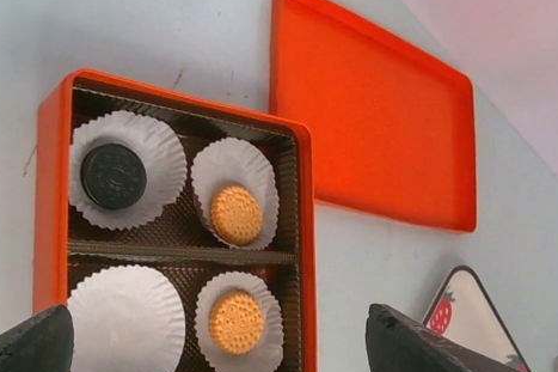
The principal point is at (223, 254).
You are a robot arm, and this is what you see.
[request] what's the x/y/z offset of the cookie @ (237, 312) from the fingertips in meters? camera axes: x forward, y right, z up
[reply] (0.258, 0.012, -0.028)
